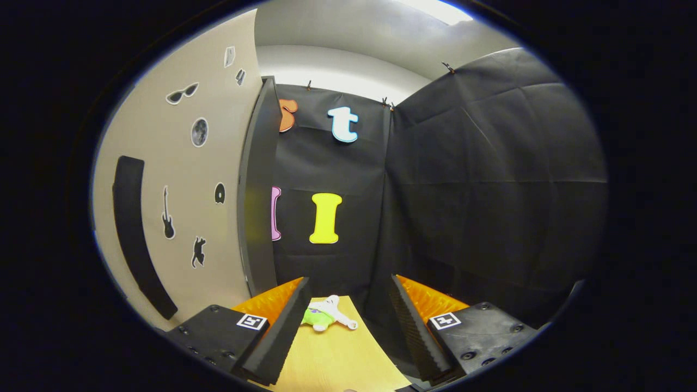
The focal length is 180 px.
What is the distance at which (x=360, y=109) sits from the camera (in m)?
1.054

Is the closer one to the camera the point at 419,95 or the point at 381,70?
the point at 419,95

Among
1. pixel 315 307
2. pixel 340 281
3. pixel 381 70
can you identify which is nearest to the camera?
pixel 315 307

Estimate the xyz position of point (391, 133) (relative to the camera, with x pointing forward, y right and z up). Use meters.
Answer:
(1.107, 0.289, 0.524)

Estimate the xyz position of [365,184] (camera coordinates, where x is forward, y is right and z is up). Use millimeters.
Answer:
(1075, 100, 109)

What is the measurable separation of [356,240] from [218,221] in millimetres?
912

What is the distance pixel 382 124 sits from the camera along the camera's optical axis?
1.117 metres

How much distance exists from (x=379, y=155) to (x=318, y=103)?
0.566 m

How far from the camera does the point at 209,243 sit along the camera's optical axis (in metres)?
0.206

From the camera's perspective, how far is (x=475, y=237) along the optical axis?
0.519 metres

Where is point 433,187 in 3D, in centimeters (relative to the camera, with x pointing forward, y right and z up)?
(74.9, 39.4, 6.7)

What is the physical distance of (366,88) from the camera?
113.7 cm

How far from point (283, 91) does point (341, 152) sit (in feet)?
1.999

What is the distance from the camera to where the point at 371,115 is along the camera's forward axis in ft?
3.554

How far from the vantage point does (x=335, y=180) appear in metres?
1.005

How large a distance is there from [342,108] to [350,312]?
1.332 meters

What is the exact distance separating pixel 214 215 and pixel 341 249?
2.916 feet

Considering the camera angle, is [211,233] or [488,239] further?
[488,239]

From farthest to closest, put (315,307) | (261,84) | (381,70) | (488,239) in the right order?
(381,70) > (315,307) > (488,239) > (261,84)

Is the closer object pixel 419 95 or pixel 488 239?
pixel 488 239

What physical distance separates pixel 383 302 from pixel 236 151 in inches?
48.61

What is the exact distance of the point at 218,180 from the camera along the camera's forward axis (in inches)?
9.54

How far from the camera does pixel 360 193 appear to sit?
106.7 cm
